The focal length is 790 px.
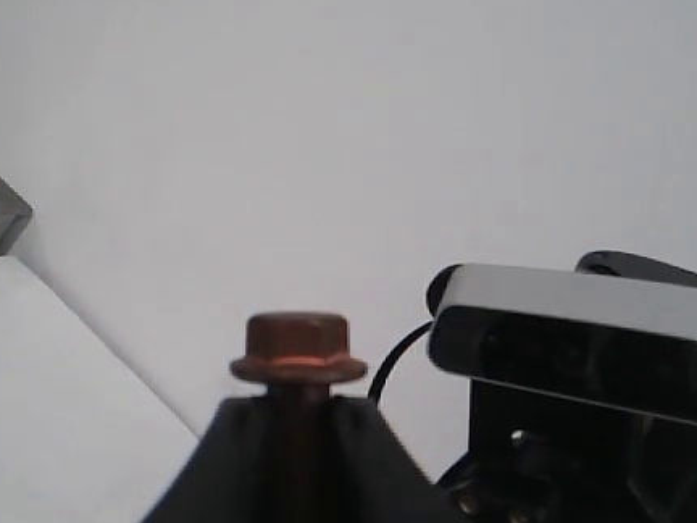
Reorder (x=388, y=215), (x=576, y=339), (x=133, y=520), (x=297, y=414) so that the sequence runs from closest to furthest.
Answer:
(x=297, y=414), (x=576, y=339), (x=133, y=520), (x=388, y=215)

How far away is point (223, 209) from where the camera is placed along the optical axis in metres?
0.806

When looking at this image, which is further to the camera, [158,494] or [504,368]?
[158,494]

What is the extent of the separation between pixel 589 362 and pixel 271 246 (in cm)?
61.9

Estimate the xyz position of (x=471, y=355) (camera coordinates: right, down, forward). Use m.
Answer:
(0.031, 0.024, 0.206)

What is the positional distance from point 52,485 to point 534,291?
0.533m

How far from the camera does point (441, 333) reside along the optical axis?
0.208 metres

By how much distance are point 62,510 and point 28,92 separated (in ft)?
1.583

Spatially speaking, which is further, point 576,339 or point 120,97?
point 120,97

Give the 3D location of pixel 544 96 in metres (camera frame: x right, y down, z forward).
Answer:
(0.169, -0.144, 0.707)

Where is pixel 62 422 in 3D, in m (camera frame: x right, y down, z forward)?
(-0.252, 0.142, 0.691)

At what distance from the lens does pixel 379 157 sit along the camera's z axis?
2.475ft

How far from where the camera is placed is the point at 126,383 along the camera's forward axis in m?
0.817

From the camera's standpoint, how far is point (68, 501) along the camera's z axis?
61.8cm

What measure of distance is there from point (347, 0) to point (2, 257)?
1.514ft

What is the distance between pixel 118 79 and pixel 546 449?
0.715 metres

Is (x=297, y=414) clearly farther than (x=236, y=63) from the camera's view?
No

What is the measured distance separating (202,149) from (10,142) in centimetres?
24.4

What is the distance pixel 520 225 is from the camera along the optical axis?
28.46 inches

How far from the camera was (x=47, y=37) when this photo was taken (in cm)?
85.5

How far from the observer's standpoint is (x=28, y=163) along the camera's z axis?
87.3 cm

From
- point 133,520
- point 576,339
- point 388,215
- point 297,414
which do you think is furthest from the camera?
point 388,215

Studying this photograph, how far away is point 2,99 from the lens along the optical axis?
0.878m
